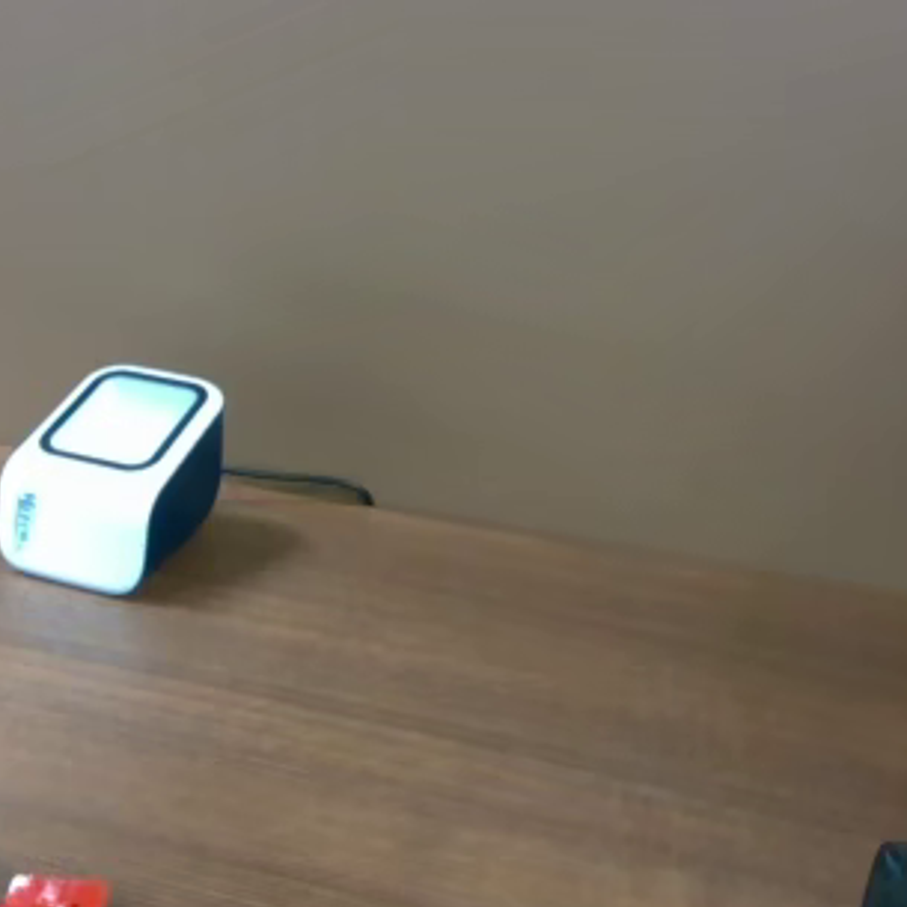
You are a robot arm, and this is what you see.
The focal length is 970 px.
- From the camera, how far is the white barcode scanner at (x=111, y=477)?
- It's about 0.495 metres away.
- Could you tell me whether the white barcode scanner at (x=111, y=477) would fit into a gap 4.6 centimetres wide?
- No
